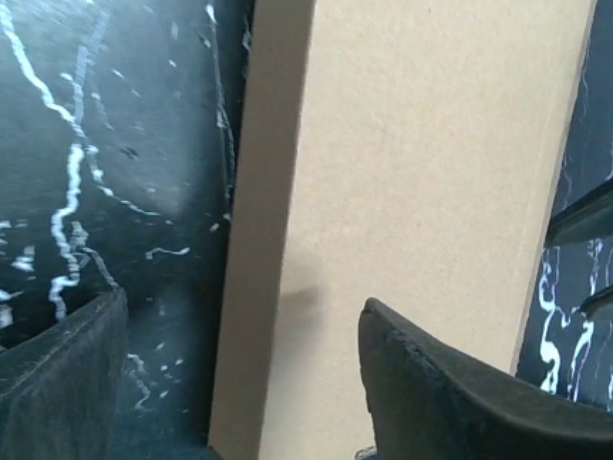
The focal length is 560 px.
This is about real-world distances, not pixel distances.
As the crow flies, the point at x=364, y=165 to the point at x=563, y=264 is 21.4cm.
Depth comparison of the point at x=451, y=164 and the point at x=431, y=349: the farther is the point at x=451, y=164.
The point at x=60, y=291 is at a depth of 14.2cm.
